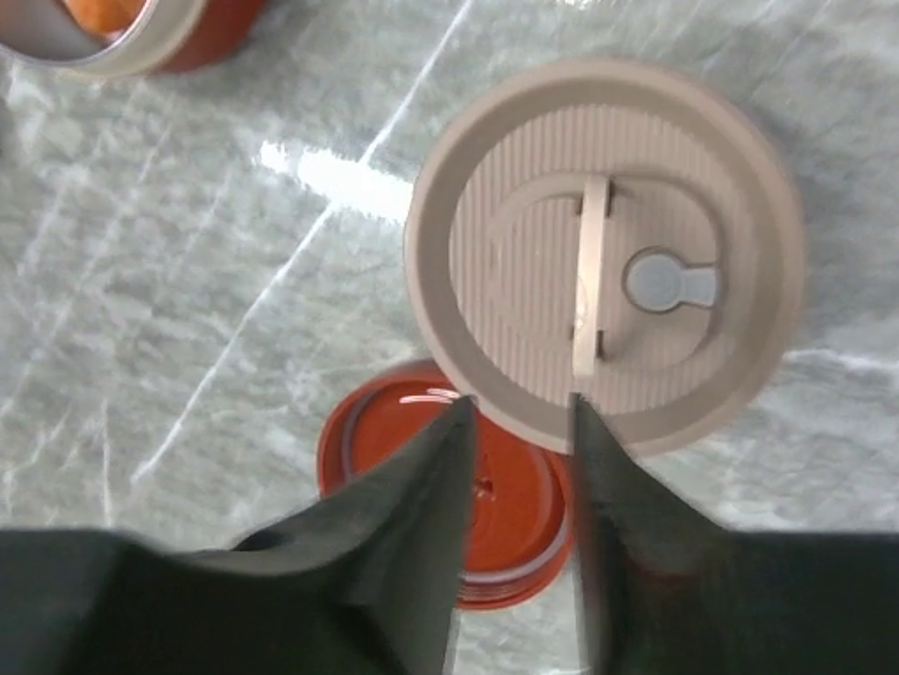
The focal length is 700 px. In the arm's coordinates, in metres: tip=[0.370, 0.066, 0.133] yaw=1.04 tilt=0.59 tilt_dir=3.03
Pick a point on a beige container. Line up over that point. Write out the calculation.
Beige container: at (604, 227)
Spot straight below the gripper: (582, 326)
Offset right in the image ≈ 0.006 m
Offset up in the image ≈ 0.029 m
Image right, in the arm's axes = (cos(yaw), sin(yaw)) = (cos(1.04), sin(1.04)) = (0.506, 0.862)
Image up, in the arm's axes = (-sin(yaw), cos(yaw)) = (-0.862, 0.506)
Move = offset right × image right + offset up × image up = 0.006 × (0.506, 0.862) + 0.029 × (-0.862, 0.506) = (-0.022, 0.020) m
Target = tip + move = (0.370, 0.066) + (-0.022, 0.020) = (0.348, 0.086) m
Distance to move = √((-0.022)² + 0.020²) = 0.030 m
Lined up to begin with (within 0.02 m)? 0.030 ≥ 0.02, so no
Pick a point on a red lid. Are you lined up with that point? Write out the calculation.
Red lid: at (521, 536)
Spot straight below the gripper: (582, 326)
Offset right in the image ≈ -0.039 m
Offset up in the image ≈ -0.120 m
Image right, in the arm's axes = (cos(yaw), sin(yaw)) = (cos(1.04), sin(1.04)) = (0.506, 0.862)
Image up, in the arm's axes = (-sin(yaw), cos(yaw)) = (-0.862, 0.506)
Move = offset right × image right + offset up × image up = -0.039 × (0.506, 0.862) + (-0.120) × (-0.862, 0.506) = (0.084, -0.094) m
Target = tip + move = (0.370, 0.066) + (0.084, -0.094) = (0.454, -0.028) m
Distance to move = √(0.084² + (-0.094)²) = 0.126 m
Lined up (within 0.02 m)? 0.126 ≥ 0.02, so no
